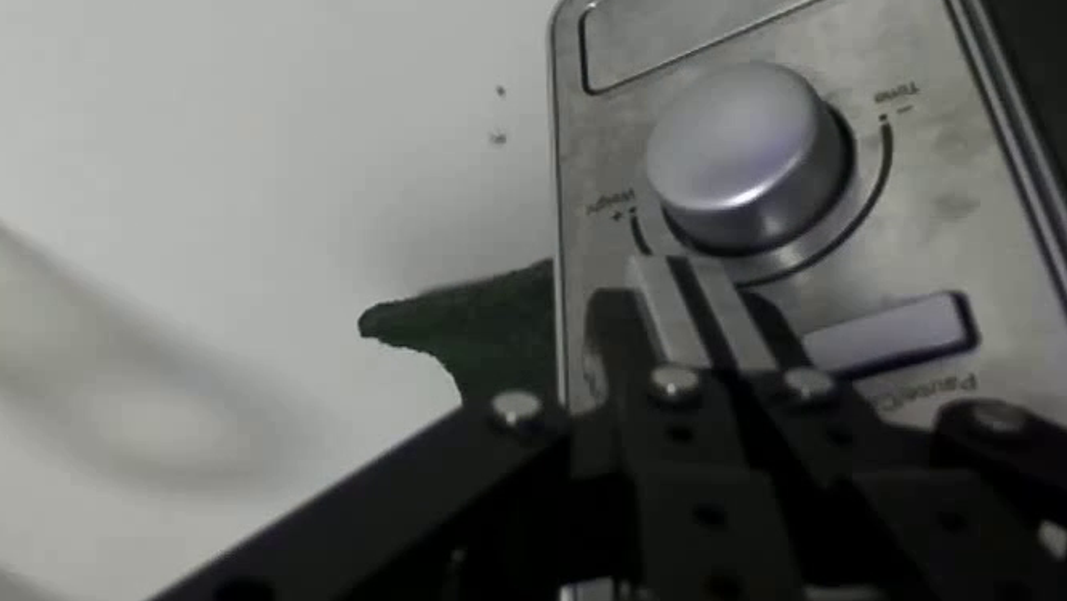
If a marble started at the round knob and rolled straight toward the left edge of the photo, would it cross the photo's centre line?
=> yes
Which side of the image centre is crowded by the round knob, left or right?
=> right
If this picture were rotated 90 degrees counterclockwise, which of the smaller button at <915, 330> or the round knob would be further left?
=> the round knob
